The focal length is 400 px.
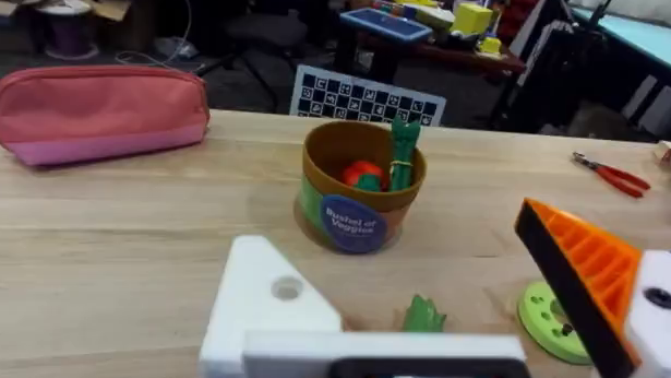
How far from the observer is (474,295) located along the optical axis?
435 millimetres

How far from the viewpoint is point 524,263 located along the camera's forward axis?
19.33 inches

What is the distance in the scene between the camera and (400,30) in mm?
1481

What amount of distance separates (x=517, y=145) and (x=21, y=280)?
2.476 ft

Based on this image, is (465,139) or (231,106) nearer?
(465,139)

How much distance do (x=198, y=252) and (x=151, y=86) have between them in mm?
239

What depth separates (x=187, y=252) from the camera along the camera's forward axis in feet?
1.35

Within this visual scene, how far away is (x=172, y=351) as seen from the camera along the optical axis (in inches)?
12.88

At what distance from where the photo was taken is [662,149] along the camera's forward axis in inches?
32.57

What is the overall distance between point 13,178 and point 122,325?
249 mm

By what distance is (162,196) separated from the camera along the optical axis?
470 mm

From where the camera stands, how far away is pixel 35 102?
45.1cm

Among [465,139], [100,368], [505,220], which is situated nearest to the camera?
[100,368]

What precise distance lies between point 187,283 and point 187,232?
0.07 meters

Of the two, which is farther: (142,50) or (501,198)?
(142,50)

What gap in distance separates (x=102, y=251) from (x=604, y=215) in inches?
27.08

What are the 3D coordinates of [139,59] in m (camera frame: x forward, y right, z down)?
(2.843, -1.398, -0.920)

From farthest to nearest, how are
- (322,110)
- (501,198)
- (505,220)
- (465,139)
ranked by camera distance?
1. (322,110)
2. (465,139)
3. (501,198)
4. (505,220)

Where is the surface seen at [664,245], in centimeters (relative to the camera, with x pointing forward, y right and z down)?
(58.2, 48.6, 8.3)

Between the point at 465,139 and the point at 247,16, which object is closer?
the point at 465,139

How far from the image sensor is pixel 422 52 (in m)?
1.52

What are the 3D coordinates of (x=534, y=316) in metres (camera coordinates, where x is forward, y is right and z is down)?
(0.403, 0.202, 0.130)

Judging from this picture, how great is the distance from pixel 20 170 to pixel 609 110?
9.387ft
